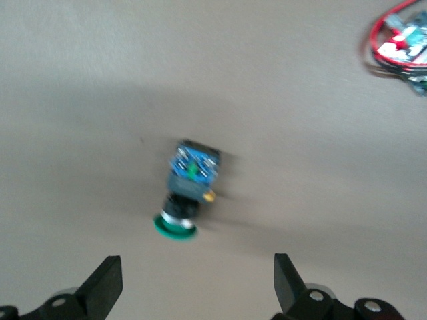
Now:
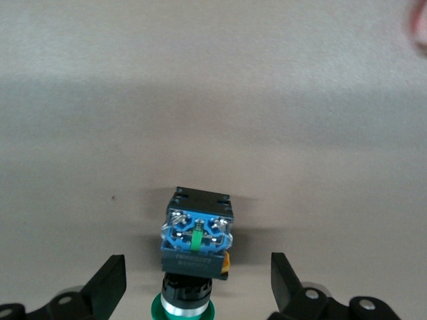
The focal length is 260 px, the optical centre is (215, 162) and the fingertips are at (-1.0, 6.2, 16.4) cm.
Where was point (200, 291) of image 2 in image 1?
[188, 207]
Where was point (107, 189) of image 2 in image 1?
[137, 132]
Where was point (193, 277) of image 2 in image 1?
[186, 198]
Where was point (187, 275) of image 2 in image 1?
[183, 196]
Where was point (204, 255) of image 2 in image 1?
[196, 183]
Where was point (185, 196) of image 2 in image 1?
[190, 143]
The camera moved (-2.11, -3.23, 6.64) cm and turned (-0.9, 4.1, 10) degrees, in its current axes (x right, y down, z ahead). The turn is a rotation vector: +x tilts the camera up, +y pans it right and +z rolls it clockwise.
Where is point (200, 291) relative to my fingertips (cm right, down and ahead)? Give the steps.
Same point in image 1: (188, 207)
Lens distortion: small
With the camera's turn undone = (188, 207) rotated by (0.9, -4.1, -10) degrees = (177, 209)
Disparity in y = 209 − 291 = -82 px
Pixels from centre = 209 − 162 = 47 px
Depth = (focal length × move down − pixels from centre × move ahead) / disparity = (260 × (-3.23) − 47 × 6.64) / (-82) = (-839.8 − 312.08) / (-82) = -1151.88 / (-82) = 14.0 cm
Right of the camera = (x − centre x) × depth / focal length = (200 − 215) × 14.0 / 260 = -0.8 cm
Down from the camera = (y − centre y) × depth / focal length = (291 − 162) × 14.0 / 260 = 6.9 cm
Offset = (right, down, depth) − fingertips = (-0.8, 6.9, 14.0) − (-1.0, 6.2, 16.4) = (0.2, 0.7, -2.4) cm
Between the fingers? yes
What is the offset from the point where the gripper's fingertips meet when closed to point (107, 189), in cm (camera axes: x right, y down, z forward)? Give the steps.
Same point in image 1: (137, 132)
Lens distortion: small
With the camera's turn undone = (137, 132) rotated by (0.9, -4.1, -10) degrees = (112, 143)
Disparity in y = 143 − 189 = -46 px
Pixels from centre = 143 − 162 = -19 px
Depth = (focal length × move down − pixels from centre × move ahead) / disparity = (260 × (-3.23) − (-19) × 6.64) / (-46) = (-839.8 − (-126.16)) / (-46) = -713.64 / (-46) = 15.5 cm
Right of the camera = (x − centre x) × depth / focal length = (107 − 215) × 15.5 / 260 = -6.4 cm
Down from the camera = (y − centre y) × depth / focal length = (189 − 162) × 15.5 / 260 = 1.6 cm
Offset = (right, down, depth) − fingertips = (-6.4, 1.6, 15.5) − (-1.0, 6.2, 16.4) = (-5.4, -4.6, -0.9) cm
Between the fingers? no
